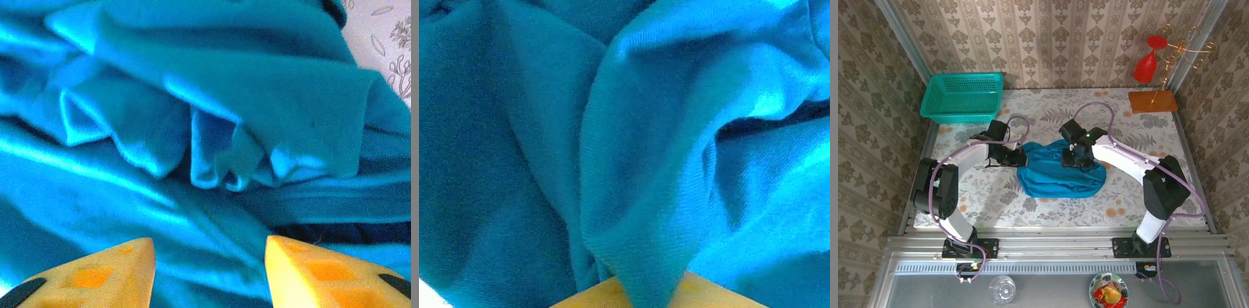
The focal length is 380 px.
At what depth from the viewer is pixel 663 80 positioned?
0.095 m

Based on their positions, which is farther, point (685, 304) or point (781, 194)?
point (781, 194)

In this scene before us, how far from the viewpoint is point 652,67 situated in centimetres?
9.4

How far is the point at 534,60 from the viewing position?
0.319 ft

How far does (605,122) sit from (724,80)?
0.032 metres

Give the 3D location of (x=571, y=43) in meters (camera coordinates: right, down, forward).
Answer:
(-0.013, -0.028, 0.096)

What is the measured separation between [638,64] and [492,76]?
4.0 cm

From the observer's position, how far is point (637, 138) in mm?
88

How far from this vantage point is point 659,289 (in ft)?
0.232

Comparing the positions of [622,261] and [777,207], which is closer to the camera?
[622,261]

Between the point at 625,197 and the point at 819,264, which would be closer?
the point at 625,197

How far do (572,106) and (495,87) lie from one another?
0.024 m

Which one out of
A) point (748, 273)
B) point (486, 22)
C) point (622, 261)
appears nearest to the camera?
point (622, 261)

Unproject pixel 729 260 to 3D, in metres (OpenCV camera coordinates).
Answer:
(0.033, 0.033, 0.116)

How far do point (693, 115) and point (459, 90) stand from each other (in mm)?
61

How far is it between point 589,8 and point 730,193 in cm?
6.5

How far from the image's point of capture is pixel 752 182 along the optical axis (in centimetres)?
10.6

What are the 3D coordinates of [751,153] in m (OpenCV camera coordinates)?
(0.037, 0.000, 0.107)

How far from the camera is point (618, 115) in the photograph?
88mm

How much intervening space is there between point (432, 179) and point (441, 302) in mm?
54

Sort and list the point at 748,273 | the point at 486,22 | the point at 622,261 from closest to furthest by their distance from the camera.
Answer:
the point at 622,261 < the point at 486,22 < the point at 748,273

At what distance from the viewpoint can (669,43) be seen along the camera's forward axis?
3.72 inches

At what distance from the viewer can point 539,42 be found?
0.318 ft
